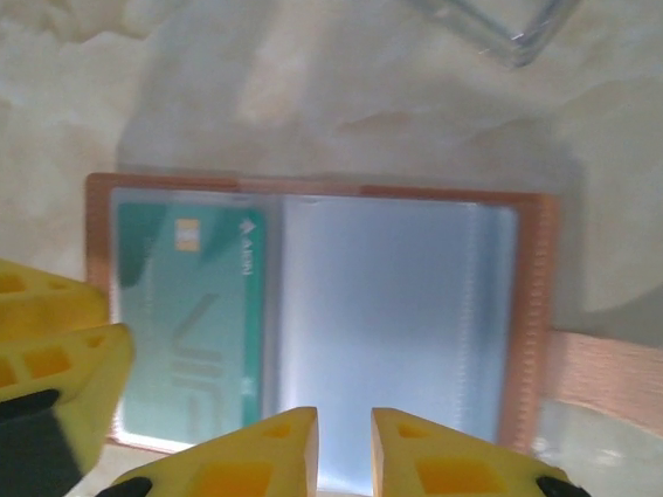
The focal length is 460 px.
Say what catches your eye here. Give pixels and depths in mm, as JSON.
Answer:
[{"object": "holder", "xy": [536, 322], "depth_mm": 137}]

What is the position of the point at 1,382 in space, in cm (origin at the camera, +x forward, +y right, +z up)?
(11.6, -8.3, -3.4)

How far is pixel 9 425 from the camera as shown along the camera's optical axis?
0.102 m

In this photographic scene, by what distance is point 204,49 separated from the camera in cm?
15.9

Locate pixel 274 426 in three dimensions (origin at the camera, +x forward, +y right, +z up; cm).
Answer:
(8.0, -1.0, -3.1)

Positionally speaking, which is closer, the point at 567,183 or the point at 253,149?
the point at 567,183

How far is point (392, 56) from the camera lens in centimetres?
14.3

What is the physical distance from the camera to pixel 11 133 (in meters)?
0.183

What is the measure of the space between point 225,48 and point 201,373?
112 mm

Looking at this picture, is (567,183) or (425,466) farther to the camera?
(567,183)

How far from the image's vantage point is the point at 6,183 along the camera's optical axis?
0.610 feet

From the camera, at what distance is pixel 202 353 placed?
0.161 metres

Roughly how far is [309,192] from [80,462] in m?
0.103

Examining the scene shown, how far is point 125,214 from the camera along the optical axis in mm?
163

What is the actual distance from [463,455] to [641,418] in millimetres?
86

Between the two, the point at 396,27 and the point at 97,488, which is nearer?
the point at 396,27

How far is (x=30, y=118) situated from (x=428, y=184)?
15.4cm

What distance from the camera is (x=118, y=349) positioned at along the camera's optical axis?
0.138 m
